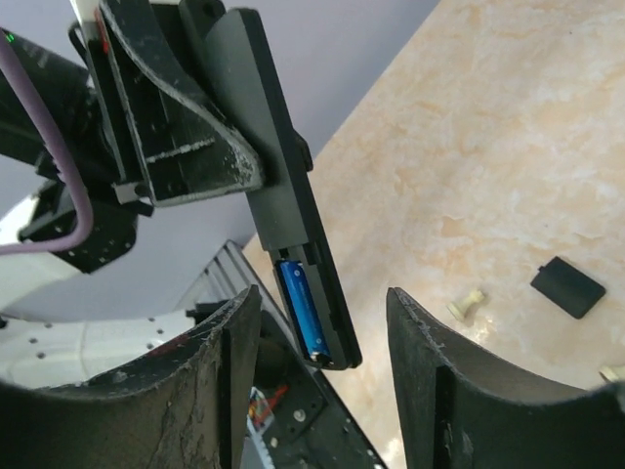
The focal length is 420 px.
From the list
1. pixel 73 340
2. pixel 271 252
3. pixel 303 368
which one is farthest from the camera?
pixel 303 368

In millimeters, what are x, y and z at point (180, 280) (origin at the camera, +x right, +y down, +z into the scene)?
(-249, 88, 811)

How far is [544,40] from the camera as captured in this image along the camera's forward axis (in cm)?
53.7

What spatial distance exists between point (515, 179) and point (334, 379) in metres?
0.322

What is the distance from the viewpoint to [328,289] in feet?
0.551

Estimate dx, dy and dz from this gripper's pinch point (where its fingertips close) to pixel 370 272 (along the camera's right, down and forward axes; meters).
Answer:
(0.074, 0.028, 0.408)

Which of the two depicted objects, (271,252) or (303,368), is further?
(303,368)

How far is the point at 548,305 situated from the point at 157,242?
0.618 m

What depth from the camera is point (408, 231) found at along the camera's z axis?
54.7 centimetres

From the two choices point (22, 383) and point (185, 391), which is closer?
point (185, 391)

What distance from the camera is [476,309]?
0.440 m

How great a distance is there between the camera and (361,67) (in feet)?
2.526

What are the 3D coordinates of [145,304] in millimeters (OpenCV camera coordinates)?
(-309, 130, 797)

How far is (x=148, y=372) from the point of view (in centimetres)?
7.8

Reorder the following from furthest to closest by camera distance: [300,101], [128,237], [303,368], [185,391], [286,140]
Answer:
1. [300,101]
2. [303,368]
3. [128,237]
4. [286,140]
5. [185,391]

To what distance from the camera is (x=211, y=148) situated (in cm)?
18.6

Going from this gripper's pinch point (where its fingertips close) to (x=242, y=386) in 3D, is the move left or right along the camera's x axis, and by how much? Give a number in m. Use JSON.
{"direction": "left", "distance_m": 0.023}

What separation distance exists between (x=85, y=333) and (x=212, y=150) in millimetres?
357

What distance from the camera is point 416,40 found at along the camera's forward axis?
2.351 ft

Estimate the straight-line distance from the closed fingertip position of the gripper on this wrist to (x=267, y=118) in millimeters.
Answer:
71

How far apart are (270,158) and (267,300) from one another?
518 millimetres

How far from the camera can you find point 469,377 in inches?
2.81

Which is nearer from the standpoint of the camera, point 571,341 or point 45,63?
point 45,63

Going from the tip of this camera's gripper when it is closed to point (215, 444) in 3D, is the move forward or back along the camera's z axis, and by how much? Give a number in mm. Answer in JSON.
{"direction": "back", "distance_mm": 59}

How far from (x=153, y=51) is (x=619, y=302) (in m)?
0.405

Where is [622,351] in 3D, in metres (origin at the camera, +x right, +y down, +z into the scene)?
(0.262, 0.099, 0.339)

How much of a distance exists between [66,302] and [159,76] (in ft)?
2.188
